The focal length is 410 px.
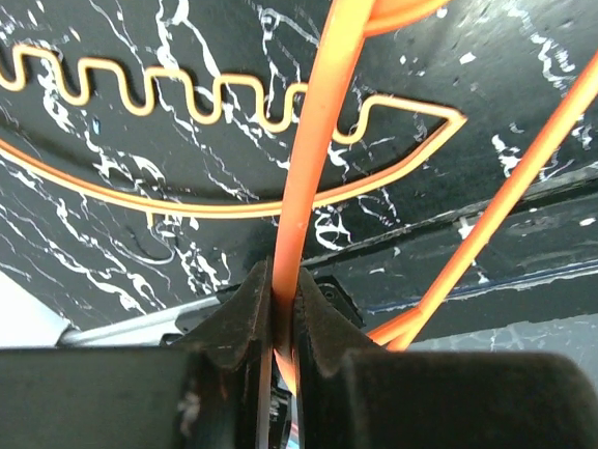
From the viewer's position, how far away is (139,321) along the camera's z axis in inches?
18.31

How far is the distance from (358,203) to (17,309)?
45.3 cm

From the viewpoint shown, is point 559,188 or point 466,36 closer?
point 466,36

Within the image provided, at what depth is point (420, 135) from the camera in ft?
0.84

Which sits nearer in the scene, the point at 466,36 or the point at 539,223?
the point at 466,36

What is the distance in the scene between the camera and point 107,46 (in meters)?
0.25

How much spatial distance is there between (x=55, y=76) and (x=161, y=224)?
138 millimetres

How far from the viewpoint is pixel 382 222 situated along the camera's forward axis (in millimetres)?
306

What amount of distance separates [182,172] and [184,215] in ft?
0.11

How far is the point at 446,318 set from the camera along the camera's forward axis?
0.36m

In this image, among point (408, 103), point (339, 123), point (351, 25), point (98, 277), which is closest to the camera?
point (351, 25)

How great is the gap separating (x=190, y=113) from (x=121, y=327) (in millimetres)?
319

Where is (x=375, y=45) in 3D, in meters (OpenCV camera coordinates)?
(0.043, -0.100, 0.226)

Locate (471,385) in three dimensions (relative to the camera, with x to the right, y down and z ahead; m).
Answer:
(0.014, 0.013, 0.032)

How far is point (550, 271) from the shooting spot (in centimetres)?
30.8

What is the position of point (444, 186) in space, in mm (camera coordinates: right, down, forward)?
(98, -26, 276)

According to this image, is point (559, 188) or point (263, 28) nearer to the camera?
point (263, 28)

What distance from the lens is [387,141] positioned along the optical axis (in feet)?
0.86

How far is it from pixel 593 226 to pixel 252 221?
24.4 cm

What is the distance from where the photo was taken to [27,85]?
28.4 centimetres

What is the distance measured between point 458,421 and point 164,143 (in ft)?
0.97

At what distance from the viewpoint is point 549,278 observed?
12.13 inches

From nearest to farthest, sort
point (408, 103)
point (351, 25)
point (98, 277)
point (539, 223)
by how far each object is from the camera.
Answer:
point (351, 25) → point (408, 103) → point (539, 223) → point (98, 277)
